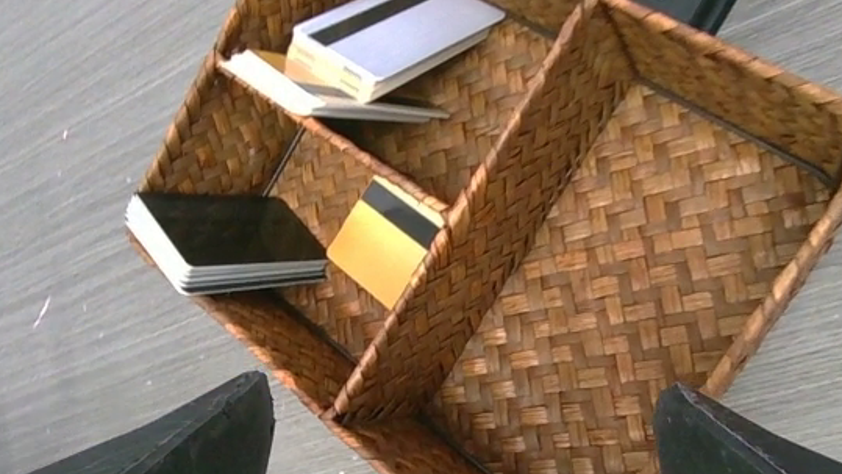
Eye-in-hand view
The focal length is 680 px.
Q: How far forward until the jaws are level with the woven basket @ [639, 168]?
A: 0.160 m
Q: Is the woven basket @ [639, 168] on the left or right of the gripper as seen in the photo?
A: right
